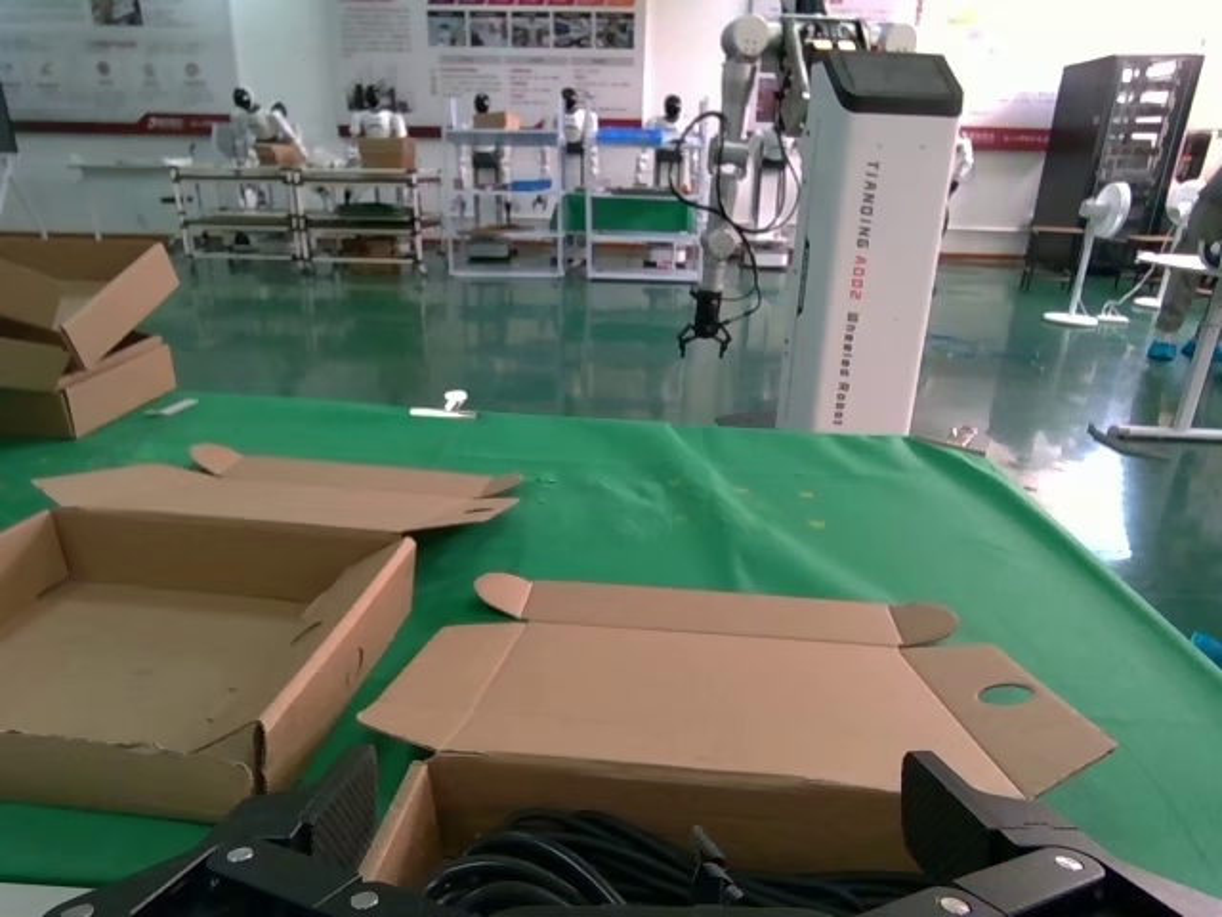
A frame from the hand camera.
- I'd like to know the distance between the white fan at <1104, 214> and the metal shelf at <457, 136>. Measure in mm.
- Around 4058 mm
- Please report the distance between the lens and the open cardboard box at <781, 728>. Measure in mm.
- Around 341 mm
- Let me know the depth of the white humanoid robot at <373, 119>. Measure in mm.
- Around 5261 mm
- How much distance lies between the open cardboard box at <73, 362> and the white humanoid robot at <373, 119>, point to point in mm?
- Around 5266 mm
